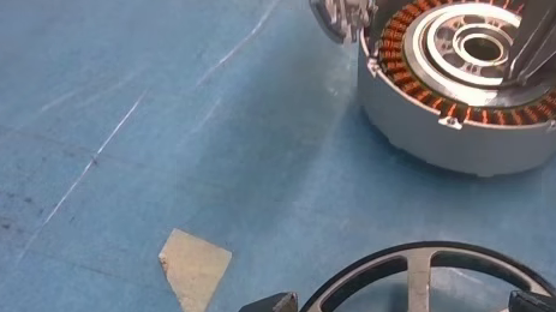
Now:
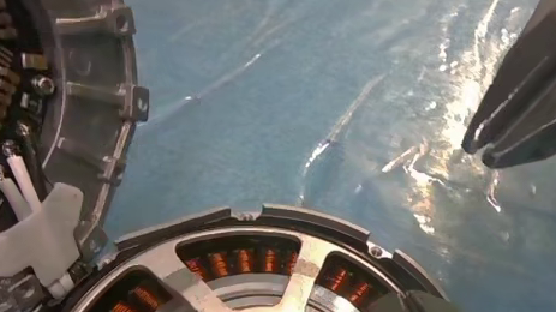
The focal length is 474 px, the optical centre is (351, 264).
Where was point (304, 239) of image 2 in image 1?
moved
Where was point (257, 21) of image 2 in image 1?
out of view
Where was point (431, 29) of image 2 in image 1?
out of view
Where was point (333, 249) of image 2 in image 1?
moved
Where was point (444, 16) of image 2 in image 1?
out of view
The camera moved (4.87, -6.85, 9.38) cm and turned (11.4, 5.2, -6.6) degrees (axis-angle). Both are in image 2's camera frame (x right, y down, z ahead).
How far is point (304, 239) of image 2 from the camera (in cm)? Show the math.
In image 1: it moved, so can't triangulate
Depth by eye ~ 10.7 cm
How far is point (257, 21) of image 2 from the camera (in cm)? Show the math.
In image 1: out of view, so can't triangulate
Depth by eye ~ 26.2 cm
